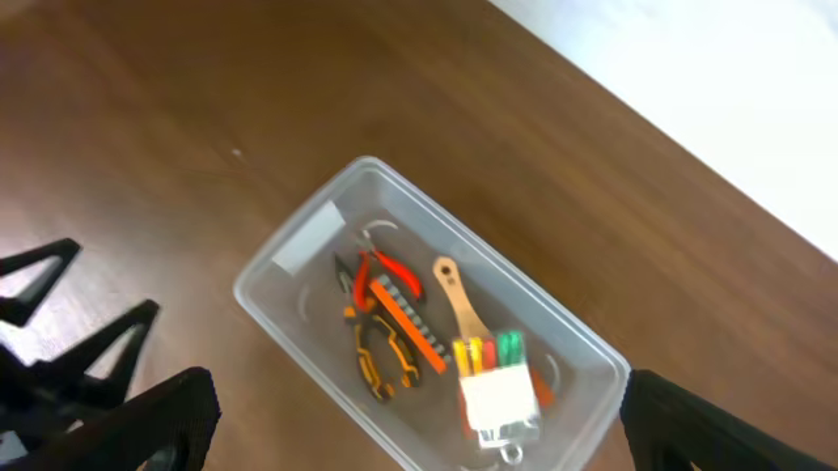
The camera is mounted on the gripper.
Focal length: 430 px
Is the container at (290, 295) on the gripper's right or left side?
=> left
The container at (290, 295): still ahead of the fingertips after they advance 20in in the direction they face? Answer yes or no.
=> no
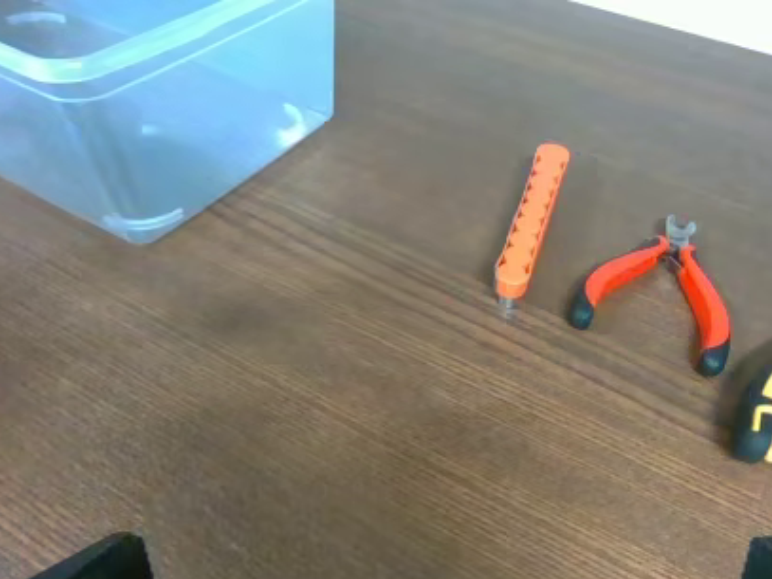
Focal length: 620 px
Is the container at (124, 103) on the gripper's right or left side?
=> left
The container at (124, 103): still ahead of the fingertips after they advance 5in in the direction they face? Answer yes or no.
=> yes
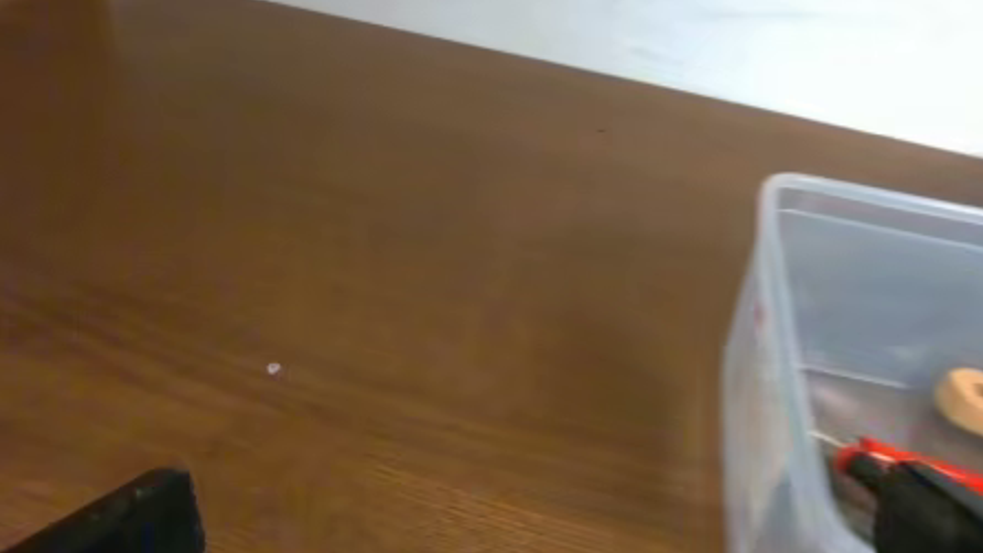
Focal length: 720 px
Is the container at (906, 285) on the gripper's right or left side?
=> right
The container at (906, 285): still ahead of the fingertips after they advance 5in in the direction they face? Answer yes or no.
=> yes
